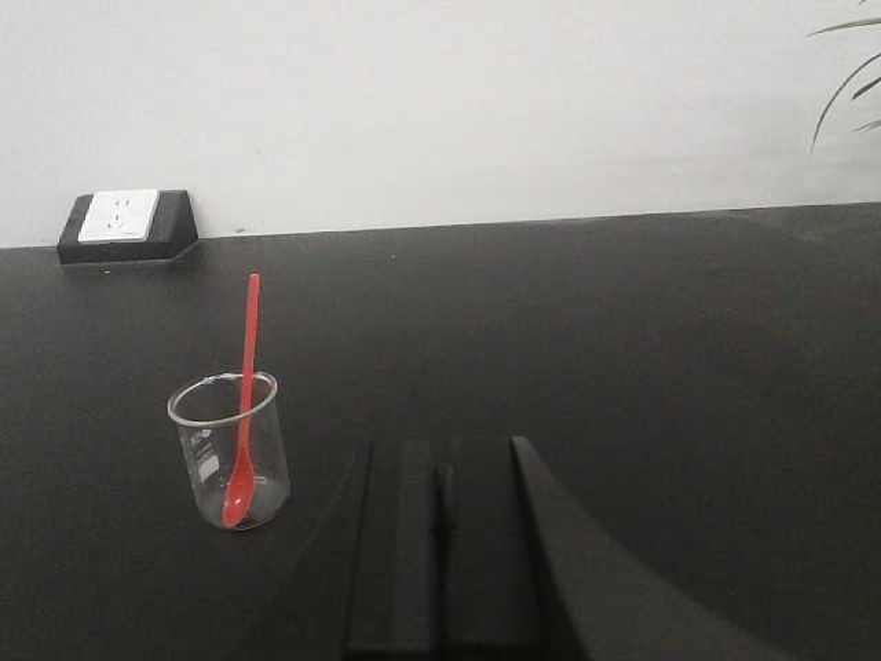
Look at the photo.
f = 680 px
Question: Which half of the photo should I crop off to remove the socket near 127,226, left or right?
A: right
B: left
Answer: B

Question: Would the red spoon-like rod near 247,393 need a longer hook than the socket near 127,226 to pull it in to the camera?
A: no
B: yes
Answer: A

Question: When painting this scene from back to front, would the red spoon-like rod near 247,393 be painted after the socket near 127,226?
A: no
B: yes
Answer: B

